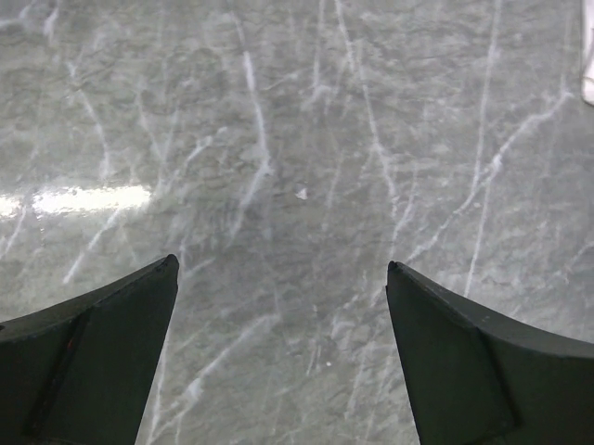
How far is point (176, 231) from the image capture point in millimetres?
288

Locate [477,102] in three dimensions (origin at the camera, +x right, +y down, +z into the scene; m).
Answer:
(0.195, -0.132, 0.387)

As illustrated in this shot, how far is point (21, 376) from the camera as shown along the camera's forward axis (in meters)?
0.07

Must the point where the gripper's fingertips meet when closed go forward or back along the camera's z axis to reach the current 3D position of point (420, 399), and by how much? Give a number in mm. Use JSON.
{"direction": "back", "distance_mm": 40}

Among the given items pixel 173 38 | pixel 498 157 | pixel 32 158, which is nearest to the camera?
pixel 32 158

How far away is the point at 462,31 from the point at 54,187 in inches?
16.05

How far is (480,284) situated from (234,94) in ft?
1.06

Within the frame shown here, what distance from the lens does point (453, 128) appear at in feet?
1.24

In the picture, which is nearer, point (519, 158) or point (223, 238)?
point (223, 238)

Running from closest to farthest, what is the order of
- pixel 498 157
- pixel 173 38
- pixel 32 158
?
pixel 32 158 → pixel 173 38 → pixel 498 157

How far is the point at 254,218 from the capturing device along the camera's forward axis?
0.31 metres

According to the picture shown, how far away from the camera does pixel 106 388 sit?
0.10 meters

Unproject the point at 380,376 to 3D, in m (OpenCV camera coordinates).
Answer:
(0.084, 0.151, 0.358)

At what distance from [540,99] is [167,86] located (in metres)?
0.41

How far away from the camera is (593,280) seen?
0.46 meters

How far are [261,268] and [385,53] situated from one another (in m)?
0.23

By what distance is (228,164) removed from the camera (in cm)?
30.0

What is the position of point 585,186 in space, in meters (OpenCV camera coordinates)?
(0.364, -0.048, 0.451)

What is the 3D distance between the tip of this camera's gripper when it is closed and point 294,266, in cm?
17.5

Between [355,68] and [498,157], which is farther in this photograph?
[498,157]

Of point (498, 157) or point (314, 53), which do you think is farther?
point (498, 157)

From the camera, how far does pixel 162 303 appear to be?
135 millimetres

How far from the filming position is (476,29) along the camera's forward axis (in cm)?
38.3

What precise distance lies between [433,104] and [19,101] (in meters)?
0.35

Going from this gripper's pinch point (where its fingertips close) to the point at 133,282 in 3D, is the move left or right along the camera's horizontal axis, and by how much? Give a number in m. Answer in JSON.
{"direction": "left", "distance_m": 0.045}

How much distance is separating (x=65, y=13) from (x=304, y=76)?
185mm

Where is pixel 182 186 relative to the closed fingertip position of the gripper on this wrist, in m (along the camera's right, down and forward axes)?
(-0.084, -0.048, 0.139)
